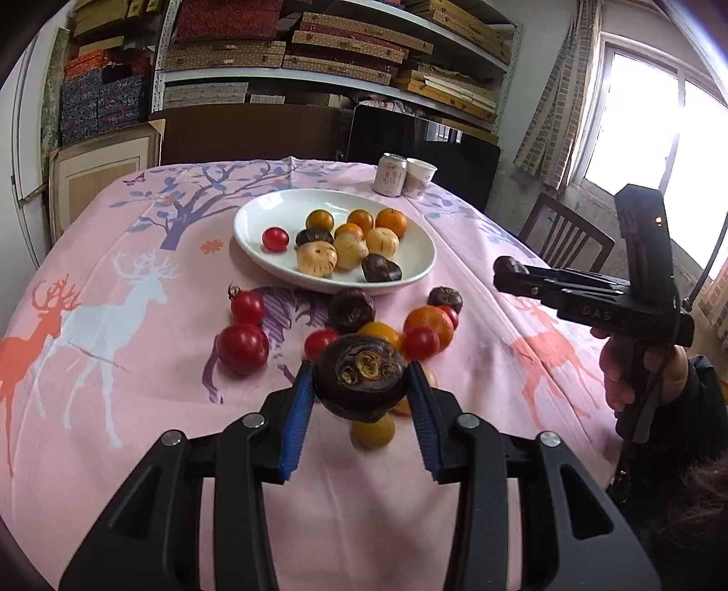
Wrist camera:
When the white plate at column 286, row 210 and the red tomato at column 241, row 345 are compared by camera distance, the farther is the white plate.
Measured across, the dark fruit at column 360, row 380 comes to 3.8 centimeters.
